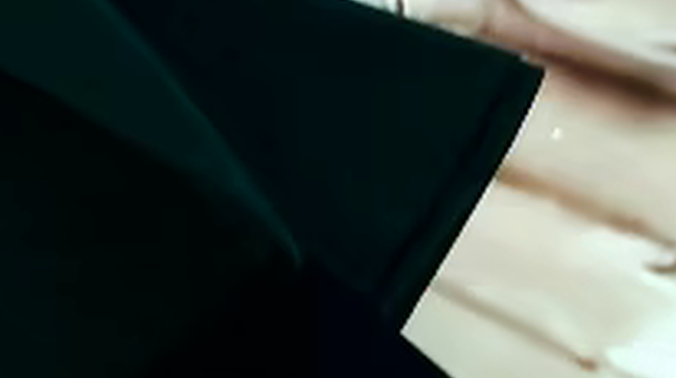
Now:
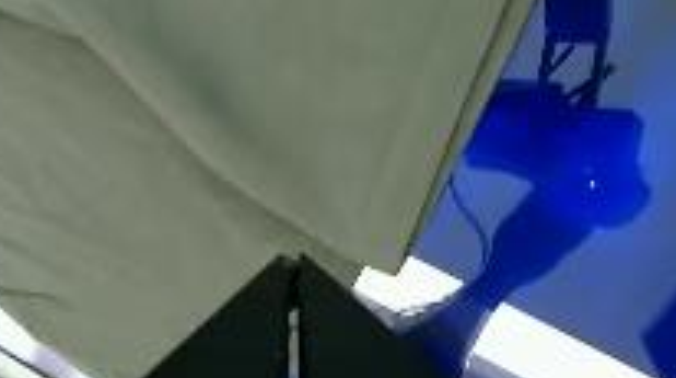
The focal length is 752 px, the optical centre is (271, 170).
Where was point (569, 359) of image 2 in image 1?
out of view
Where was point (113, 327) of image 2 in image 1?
out of view
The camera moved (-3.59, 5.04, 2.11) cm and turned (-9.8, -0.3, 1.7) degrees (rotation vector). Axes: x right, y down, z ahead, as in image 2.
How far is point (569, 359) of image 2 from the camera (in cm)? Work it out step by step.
In image 1: out of view, so can't triangulate
Estimated depth ≈ 30.1 cm
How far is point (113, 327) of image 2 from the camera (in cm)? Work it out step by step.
In image 1: out of view, so can't triangulate
Estimated depth ≈ 37.6 cm
